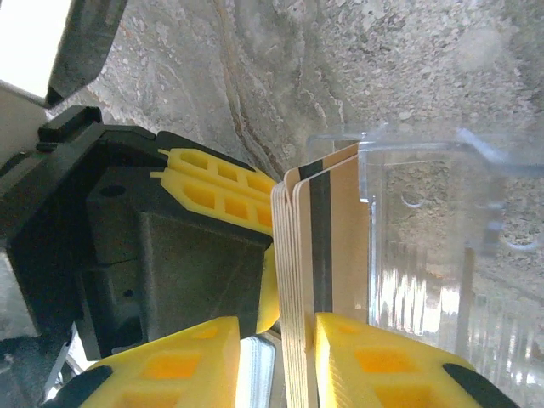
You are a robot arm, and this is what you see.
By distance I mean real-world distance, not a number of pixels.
(1) What distance is there between the spot at pixel (187, 325) and the spot at pixel (394, 380)? Tell me briefly.
Solution: It's about 6.2 cm.
(2) Depth estimate for the spot at pixel (112, 287), please. Tell me briefly.
Solution: Roughly 9.3 cm from the viewpoint.
(3) Where along the depth axis is the spot at pixel (348, 60), counting from the camera? Tell me briefly.
Solution: Maybe 11.8 cm.
(4) Along the viewing direction, how far away is the spot at pixel (394, 380)? Tell me briefly.
Solution: It's 5.9 cm away.
(5) How far does the camera sit from the spot at pixel (187, 325)? Tell me briefly.
Solution: Depth: 9.9 cm.
